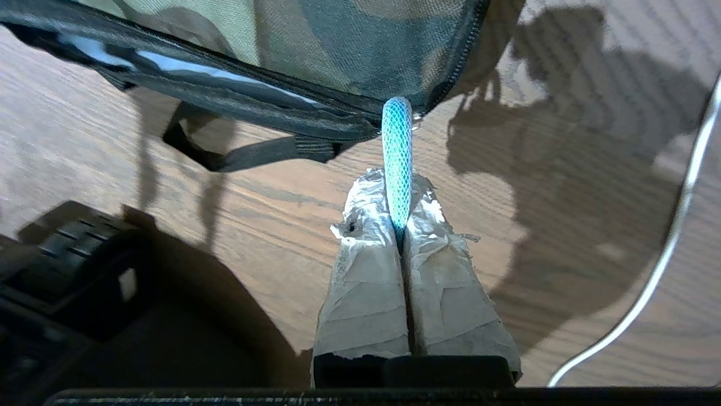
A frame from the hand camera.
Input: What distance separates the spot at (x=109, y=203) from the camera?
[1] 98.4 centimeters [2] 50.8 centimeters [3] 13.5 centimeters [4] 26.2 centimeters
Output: [2]
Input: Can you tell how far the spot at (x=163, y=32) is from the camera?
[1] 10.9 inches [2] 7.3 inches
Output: [2]
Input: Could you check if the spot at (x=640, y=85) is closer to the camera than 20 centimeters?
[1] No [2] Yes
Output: [1]
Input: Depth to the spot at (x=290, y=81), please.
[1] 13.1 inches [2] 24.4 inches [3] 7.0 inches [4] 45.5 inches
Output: [3]
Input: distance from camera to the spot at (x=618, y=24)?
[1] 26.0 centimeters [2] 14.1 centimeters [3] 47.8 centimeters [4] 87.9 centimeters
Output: [1]
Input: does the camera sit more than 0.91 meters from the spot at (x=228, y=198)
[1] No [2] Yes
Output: [1]
